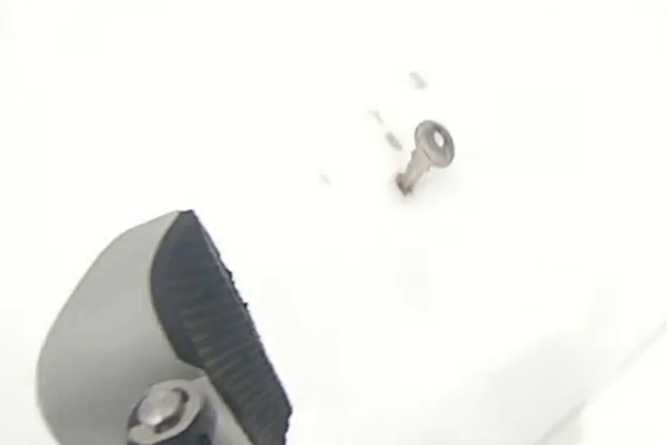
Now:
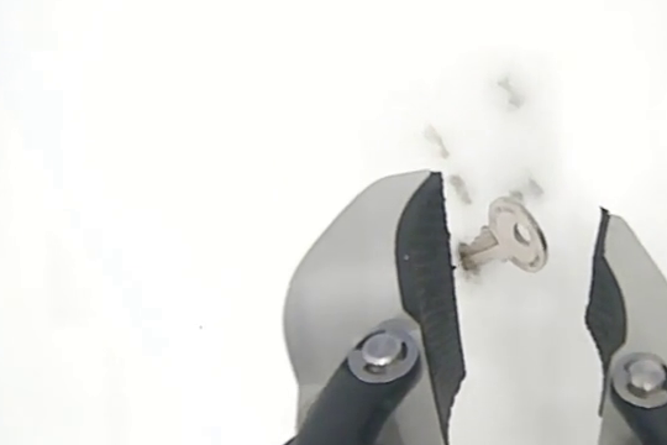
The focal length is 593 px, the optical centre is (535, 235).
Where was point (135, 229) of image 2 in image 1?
[157, 202]
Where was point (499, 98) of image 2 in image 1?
[411, 83]
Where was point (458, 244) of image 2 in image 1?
[395, 175]
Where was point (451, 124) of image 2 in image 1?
[382, 103]
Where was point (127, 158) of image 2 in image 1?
[150, 154]
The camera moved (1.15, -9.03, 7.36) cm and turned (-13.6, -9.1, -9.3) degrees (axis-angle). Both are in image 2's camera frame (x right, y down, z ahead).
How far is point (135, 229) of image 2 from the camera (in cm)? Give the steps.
Match in image 1: (157, 202)
Lens distortion: too large to triangulate
Depth by eye ≈ 17.1 cm
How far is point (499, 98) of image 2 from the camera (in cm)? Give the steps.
Match in image 1: (411, 83)
Lens distortion: small
With the camera's turn undone = (411, 83) rotated by (13.6, 9.1, 9.3) degrees = (540, -88)
Parallax in y = -88 - 98 = -186 px
Pixels from centre = -88 - 235 = -323 px
Depth = (focal length · move down - pixels from centre · move ahead) / parallax = (593 · (-9.03) - (-323) · 7.36) / (-186) = (-5354.79 - (-2377.28)) / (-186) = -2977.51 / (-186) = 16.0 cm
